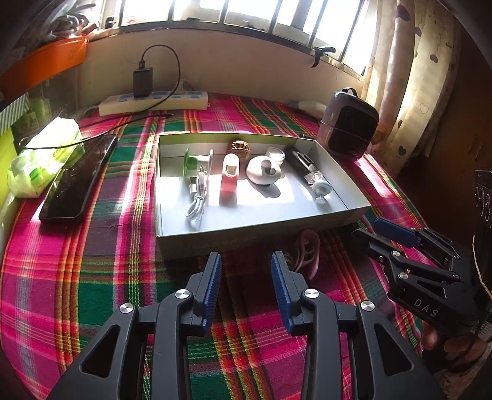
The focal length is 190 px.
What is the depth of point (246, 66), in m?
0.421
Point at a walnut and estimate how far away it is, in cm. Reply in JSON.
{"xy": [240, 147], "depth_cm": 23.0}
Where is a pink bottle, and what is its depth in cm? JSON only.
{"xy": [229, 182], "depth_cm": 19.6}
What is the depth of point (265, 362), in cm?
10.6
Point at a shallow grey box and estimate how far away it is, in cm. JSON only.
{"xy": [246, 237], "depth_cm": 14.9}
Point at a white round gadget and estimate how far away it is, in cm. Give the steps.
Pixel: (264, 172)
Edges: (251, 158), (274, 183)
Apparent size = sqrt((274 - 251)**2 + (183 - 158)**2) = 34 px
Real size ~ 4.3 cm
Depth = focal length * real size / apparent size = 190 * 4.3 / 34 = 24.0 cm
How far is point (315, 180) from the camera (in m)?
0.245
